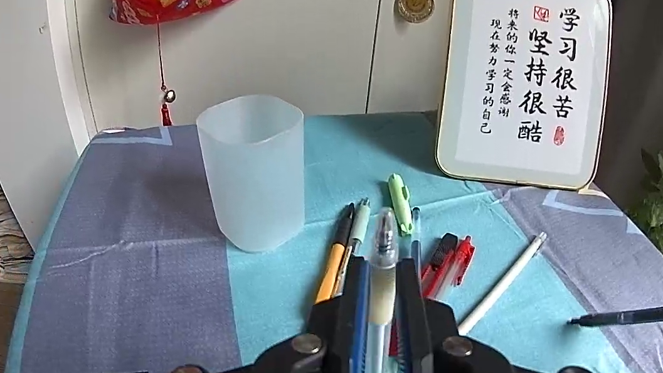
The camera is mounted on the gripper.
(1) If held right in front of the wrist camera, which would block more of the view, the frosted cup or the framed calligraphy board at x=525, y=73?
Solution: the framed calligraphy board
(2) If a report wrongly lists one of the framed calligraphy board at x=525, y=73 or the frosted cup as the smaller, which one does it list?
Solution: the framed calligraphy board
